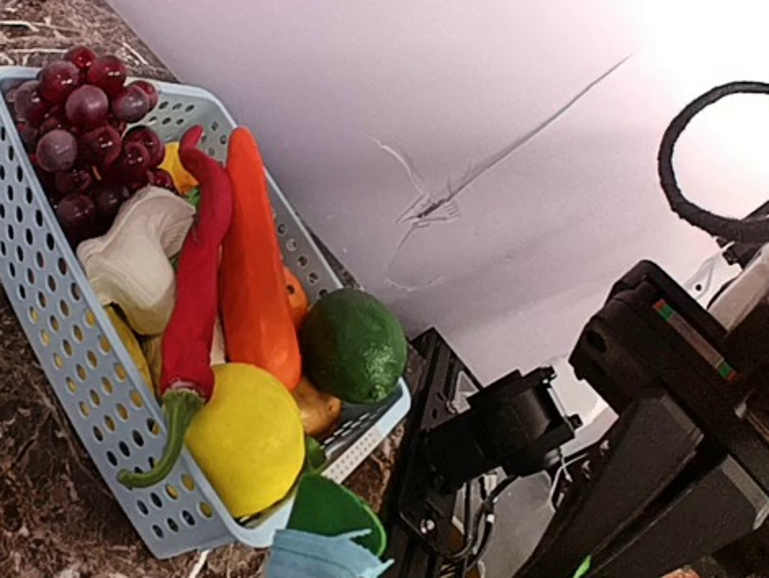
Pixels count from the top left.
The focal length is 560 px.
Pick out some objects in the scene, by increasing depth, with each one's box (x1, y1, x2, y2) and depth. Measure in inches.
1. red chili pepper: [118, 126, 232, 488], 9.2 in
2. red grape bunch: [7, 47, 173, 246], 9.3 in
3. yellow lemon: [187, 364, 304, 516], 9.7 in
4. garlic bulb: [77, 187, 195, 336], 10.3 in
5. orange carrot: [221, 128, 301, 390], 12.2 in
6. green avocado: [299, 288, 407, 404], 13.4 in

